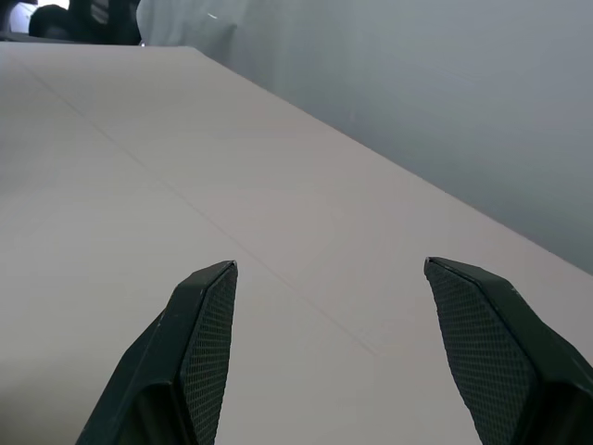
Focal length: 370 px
(1) What's the z-distance of the point at x=177, y=184 from the camera in inches?
Solution: 16.4 in.
(2) What's the z-distance of the point at x=483, y=332 from the camera in inches?
Solution: 2.9 in.
(3) What's the z-distance of the point at x=480, y=423 from the camera in inches?
Solution: 2.9 in.
(4) What's the z-distance of the point at x=530, y=389 from the camera in inches?
Solution: 2.4 in.
(5) What's the z-distance of the point at x=507, y=366 from the camera in inches?
Solution: 2.6 in.
